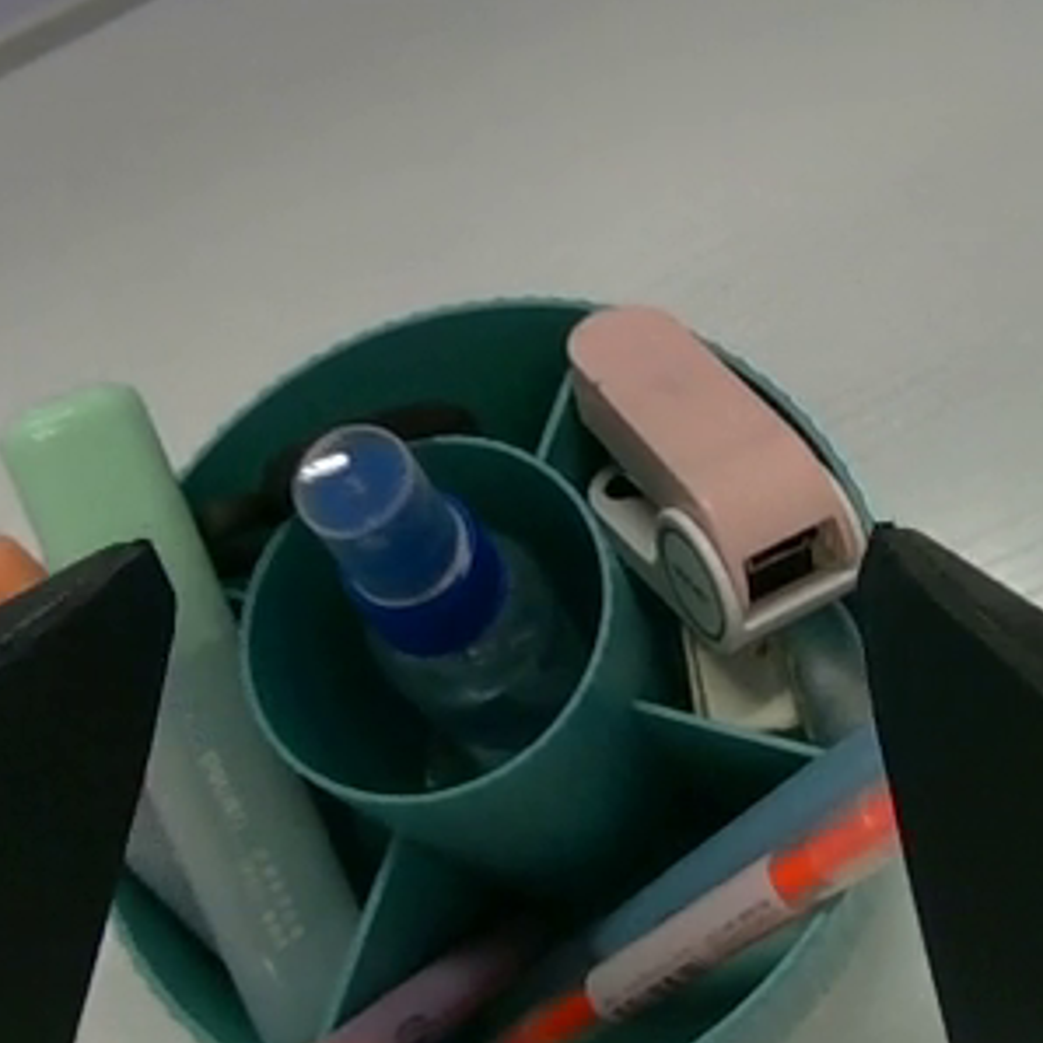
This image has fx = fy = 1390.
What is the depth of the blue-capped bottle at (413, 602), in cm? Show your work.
True span ~ 2.5 cm
Endpoints: (373, 643), (484, 532)
Span in pixels = sqrt((484 - 373)**2 + (643 - 532)**2) = 157 px
Distance = focal length * true span / span in pixels = 1390 * 2.5 / 157 = 22.1 cm
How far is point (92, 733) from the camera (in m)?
0.127
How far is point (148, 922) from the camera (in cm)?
23.3
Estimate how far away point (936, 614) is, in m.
0.124
